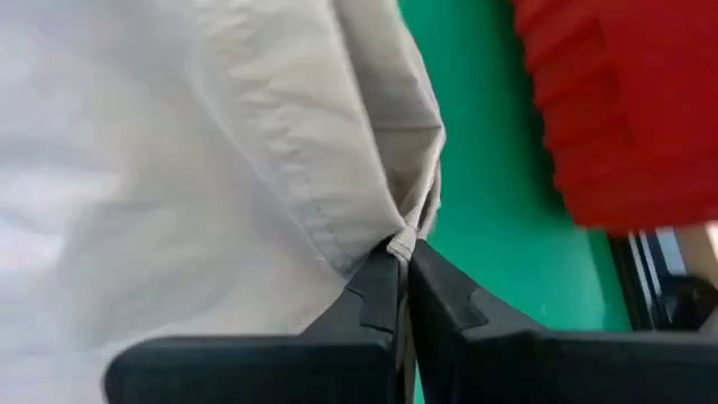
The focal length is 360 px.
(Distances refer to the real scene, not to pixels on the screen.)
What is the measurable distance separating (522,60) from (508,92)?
0.034 metres

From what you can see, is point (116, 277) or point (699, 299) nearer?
point (116, 277)

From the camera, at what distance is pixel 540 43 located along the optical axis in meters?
0.254

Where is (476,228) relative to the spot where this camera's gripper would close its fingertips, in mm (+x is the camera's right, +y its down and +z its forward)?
(76, 0, 159)

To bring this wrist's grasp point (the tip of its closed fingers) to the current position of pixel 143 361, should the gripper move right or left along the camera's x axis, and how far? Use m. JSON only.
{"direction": "left", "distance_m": 0.031}

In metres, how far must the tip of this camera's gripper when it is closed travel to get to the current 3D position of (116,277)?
0.133

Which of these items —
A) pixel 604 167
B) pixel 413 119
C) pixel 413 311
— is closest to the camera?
pixel 413 311

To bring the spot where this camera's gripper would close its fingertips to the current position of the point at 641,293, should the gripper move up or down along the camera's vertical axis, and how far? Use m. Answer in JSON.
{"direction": "down", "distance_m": 0.054}

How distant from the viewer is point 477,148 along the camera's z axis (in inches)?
10.98

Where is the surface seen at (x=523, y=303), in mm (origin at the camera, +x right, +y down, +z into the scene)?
(122, 74, 269)

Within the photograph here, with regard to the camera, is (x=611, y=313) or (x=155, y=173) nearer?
(x=155, y=173)

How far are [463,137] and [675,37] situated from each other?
129mm

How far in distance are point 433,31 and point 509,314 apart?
268 mm

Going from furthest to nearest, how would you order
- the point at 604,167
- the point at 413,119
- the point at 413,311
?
1. the point at 604,167
2. the point at 413,119
3. the point at 413,311

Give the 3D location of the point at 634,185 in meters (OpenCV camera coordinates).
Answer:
(0.164, -0.011, 0.214)

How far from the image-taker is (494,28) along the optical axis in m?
0.299

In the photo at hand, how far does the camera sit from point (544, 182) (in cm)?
29.2

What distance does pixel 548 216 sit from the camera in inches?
11.40

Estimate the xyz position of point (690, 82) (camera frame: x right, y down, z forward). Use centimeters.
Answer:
(16.4, -6.0, 17.8)

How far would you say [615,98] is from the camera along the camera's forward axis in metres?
0.213

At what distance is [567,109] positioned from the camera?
0.797ft

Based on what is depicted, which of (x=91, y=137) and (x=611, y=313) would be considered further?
(x=611, y=313)

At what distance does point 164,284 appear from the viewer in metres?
0.168

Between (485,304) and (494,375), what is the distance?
0.068 feet

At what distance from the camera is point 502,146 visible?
0.286 metres

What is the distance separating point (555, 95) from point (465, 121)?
0.207ft

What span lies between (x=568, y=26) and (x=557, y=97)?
0.144 feet
